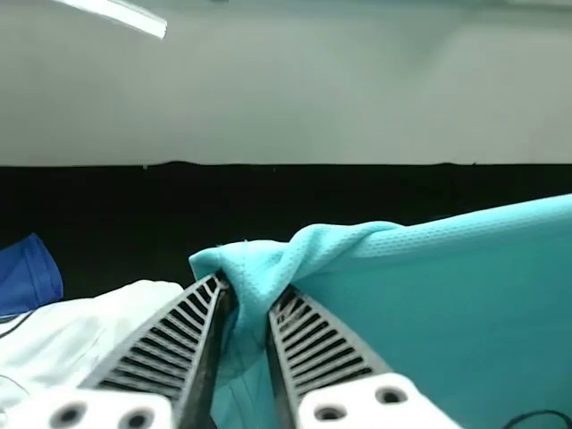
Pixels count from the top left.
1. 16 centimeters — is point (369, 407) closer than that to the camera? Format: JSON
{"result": true}
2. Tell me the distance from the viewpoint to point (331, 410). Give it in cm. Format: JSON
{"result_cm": 7.4}
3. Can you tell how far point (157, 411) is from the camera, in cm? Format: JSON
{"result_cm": 7.0}
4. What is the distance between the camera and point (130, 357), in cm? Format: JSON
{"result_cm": 8.6}
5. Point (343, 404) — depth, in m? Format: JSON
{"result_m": 0.073}
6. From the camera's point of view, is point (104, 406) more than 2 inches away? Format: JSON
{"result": true}
